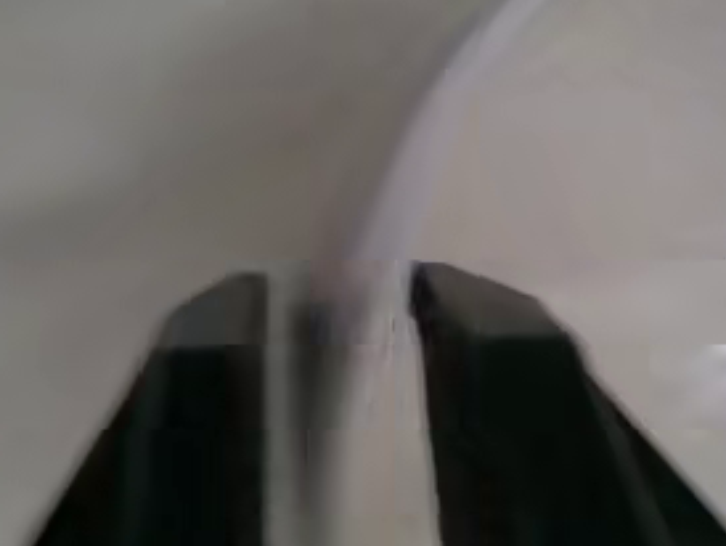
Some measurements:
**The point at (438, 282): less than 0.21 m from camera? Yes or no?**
Yes

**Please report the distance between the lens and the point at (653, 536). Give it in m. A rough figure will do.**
About 0.07 m

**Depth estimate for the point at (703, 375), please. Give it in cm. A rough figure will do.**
About 16 cm

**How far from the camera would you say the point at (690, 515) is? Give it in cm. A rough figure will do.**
About 7 cm

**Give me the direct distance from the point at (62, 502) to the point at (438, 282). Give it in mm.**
About 39 mm

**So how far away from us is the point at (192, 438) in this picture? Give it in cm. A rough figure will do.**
About 7 cm

